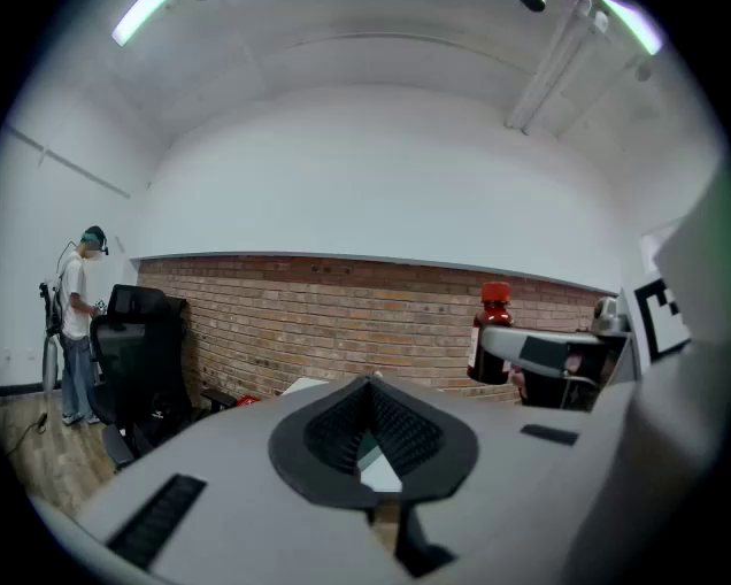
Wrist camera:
Relative to the camera, the surface at column 236, row 295 sits at a depth of 979mm.
Relative to the camera, the surface at column 320, row 271 sits at a depth of 965mm.
Relative to the camera, the surface at column 326, row 158 sits at a depth of 883mm.
